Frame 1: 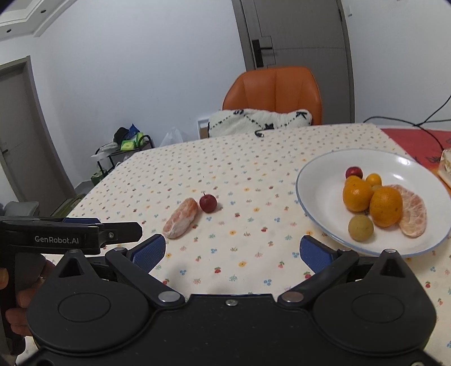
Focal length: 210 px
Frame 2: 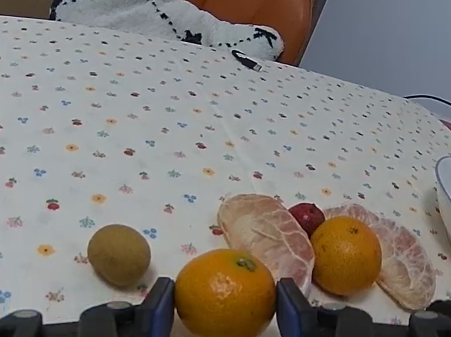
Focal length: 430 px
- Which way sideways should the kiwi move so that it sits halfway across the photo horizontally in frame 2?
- Right
